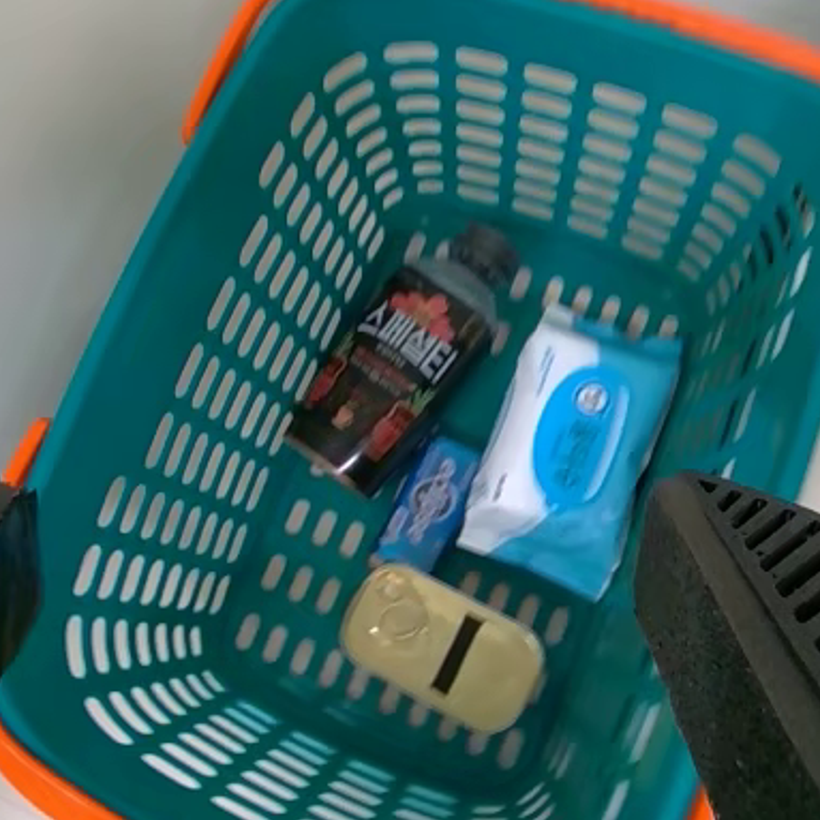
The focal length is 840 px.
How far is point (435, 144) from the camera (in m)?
0.46
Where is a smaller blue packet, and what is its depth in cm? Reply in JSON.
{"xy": [427, 514], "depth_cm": 46.8}
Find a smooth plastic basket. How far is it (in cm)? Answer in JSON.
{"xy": [688, 176], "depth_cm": 40.7}
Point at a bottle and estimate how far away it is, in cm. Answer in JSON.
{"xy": [380, 386], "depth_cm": 44.4}
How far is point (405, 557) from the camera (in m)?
0.46
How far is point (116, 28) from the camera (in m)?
0.48
